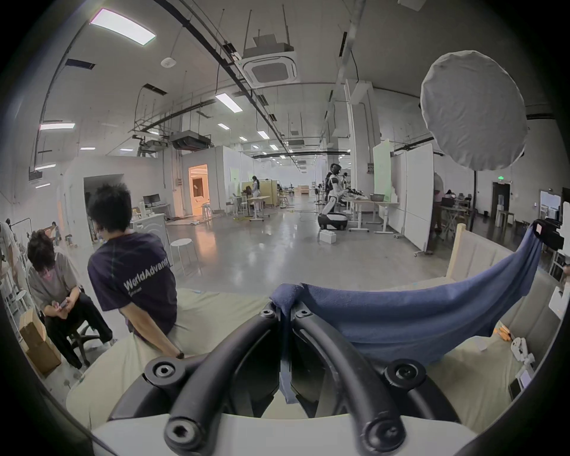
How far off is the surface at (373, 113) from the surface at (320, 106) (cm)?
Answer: roughly 221.6 cm
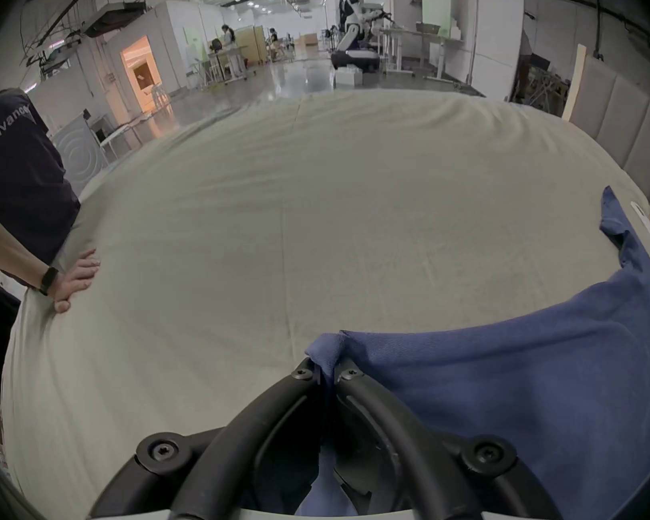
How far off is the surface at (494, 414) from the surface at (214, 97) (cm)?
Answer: roughly 456.8 cm
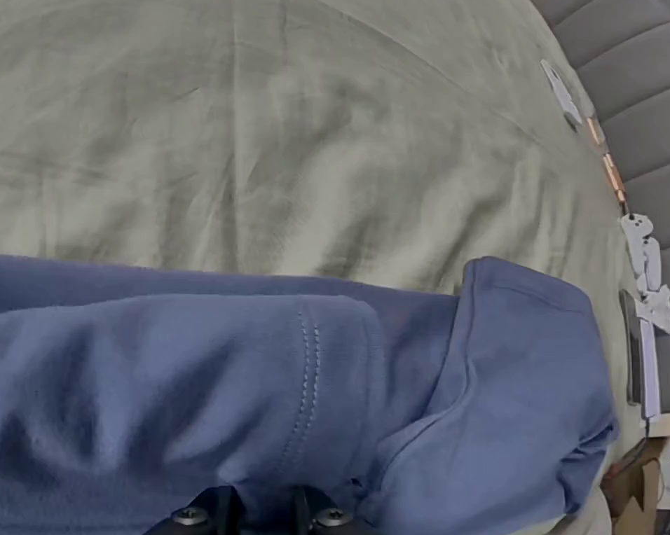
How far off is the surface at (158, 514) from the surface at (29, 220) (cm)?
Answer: roughly 10.0 cm
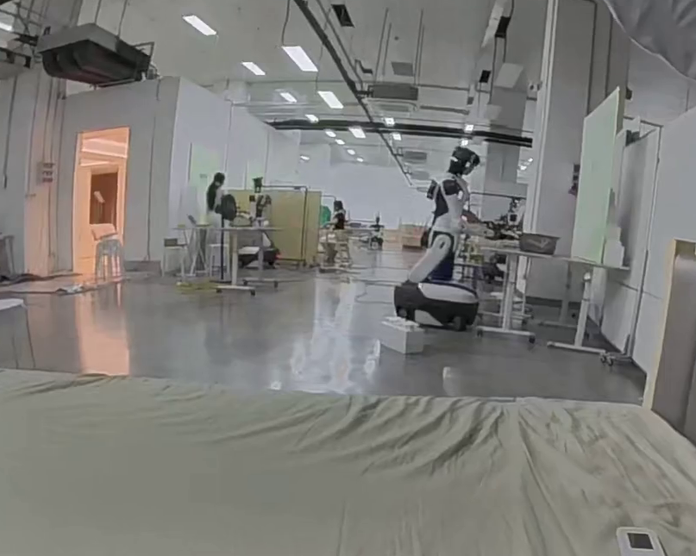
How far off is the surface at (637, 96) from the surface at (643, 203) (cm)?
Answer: roughly 332.3 cm
